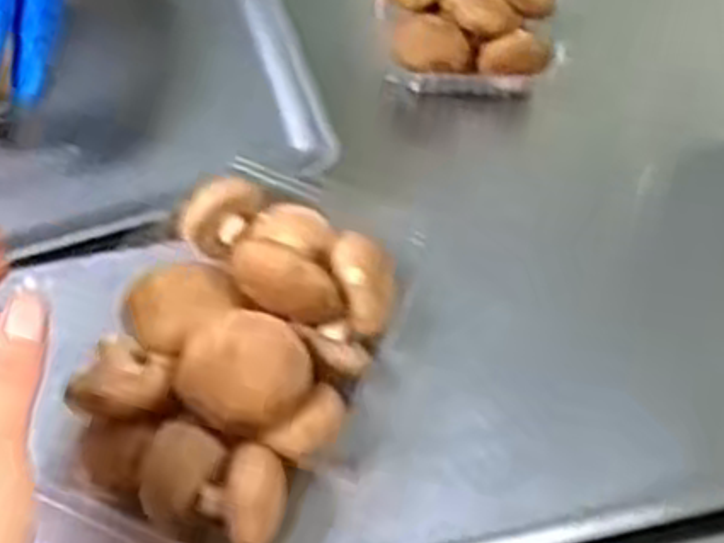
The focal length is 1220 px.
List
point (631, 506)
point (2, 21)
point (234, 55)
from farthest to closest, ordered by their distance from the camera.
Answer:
point (234, 55) > point (2, 21) > point (631, 506)

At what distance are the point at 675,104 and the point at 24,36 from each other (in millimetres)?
745

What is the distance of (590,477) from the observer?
52.7cm

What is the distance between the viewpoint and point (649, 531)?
1.691 feet

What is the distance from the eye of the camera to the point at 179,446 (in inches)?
19.16

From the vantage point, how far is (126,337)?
49.7 centimetres

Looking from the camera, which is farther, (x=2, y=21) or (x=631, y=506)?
(x=2, y=21)

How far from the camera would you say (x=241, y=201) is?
1.746 ft

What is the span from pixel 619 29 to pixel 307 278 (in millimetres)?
749

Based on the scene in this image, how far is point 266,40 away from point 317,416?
0.274 m

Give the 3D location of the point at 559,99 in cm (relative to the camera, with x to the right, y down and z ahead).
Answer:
(18.7, -16.3, 114.5)

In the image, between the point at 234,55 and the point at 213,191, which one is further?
the point at 234,55

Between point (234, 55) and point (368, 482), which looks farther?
point (234, 55)

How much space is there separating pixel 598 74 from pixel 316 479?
0.740m

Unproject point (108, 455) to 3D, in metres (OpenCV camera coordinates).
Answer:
(-0.101, 0.073, 0.489)

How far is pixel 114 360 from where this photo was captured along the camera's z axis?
48.7 centimetres

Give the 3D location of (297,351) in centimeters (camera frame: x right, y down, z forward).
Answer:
(-2.6, 3.2, 48.9)

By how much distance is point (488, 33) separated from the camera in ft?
2.520

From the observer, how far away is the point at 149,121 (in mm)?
690

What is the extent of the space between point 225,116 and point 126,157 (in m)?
0.060

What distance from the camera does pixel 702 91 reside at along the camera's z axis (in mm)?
1157

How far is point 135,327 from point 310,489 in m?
0.100

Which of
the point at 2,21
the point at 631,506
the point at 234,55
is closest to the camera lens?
the point at 631,506
